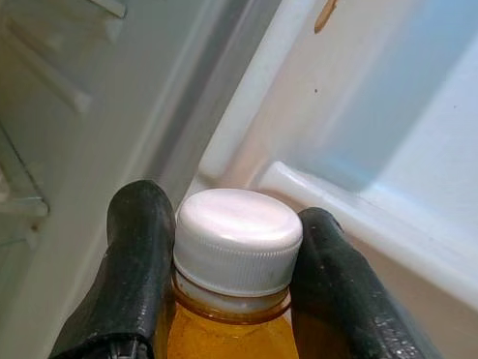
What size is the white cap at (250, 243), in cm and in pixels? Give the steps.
Actual size ≈ 2.6 cm
Endpoints: (176, 236), (298, 249)
Size in pixels = √((298 - 176)² + (249 - 236)²) = 123 px
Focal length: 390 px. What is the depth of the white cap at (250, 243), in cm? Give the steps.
Depth = focal length × actual size / size in pixels = 390 × 2.6 / 123 = 8.2 cm
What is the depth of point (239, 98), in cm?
12.7
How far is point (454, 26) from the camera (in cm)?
16.4
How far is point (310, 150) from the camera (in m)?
0.15
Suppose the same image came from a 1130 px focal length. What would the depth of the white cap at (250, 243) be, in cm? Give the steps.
Depth = focal length × actual size / size in pixels = 1130 × 2.6 / 123 = 23.9 cm
